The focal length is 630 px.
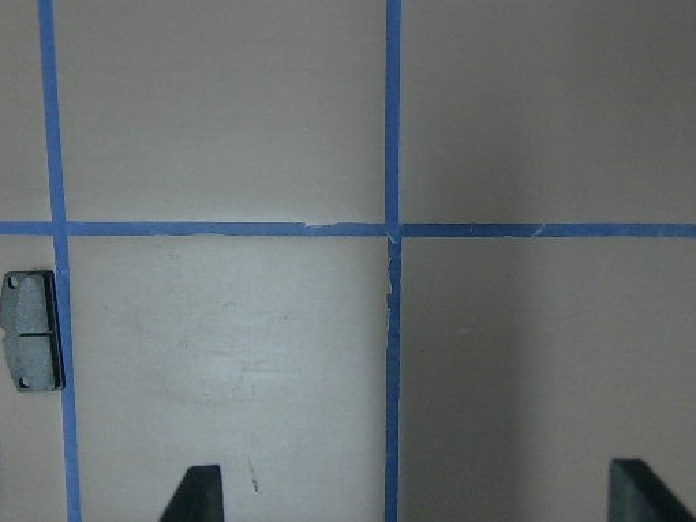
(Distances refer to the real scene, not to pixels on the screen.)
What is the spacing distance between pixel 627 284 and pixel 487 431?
148 millimetres

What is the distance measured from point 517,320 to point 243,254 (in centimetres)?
20.4

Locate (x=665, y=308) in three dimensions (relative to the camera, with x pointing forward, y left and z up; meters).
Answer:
(0.454, -0.230, -0.035)

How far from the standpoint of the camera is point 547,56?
0.431 metres

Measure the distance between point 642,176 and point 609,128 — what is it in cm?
4.1

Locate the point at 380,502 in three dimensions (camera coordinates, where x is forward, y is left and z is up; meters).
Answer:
(0.481, -0.024, -0.182)

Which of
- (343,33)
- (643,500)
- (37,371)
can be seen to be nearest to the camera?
(643,500)

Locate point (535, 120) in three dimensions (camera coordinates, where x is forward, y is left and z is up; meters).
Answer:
(0.437, -0.131, 0.098)

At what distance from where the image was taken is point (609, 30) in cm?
42.7

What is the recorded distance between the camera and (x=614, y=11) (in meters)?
0.425

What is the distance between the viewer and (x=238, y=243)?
0.456 meters

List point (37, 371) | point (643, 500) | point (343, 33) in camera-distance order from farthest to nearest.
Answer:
point (37, 371) → point (343, 33) → point (643, 500)

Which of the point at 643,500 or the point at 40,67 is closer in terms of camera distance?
the point at 643,500

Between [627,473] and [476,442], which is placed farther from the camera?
[476,442]

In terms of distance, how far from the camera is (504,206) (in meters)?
0.447

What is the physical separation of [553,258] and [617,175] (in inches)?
2.88

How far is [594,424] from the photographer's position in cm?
46.8

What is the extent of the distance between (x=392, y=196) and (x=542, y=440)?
214mm

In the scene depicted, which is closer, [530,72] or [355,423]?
[530,72]

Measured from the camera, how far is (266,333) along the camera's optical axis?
465 mm

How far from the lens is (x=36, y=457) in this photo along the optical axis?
483 mm

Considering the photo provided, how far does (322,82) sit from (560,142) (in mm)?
171

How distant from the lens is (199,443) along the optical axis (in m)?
0.478
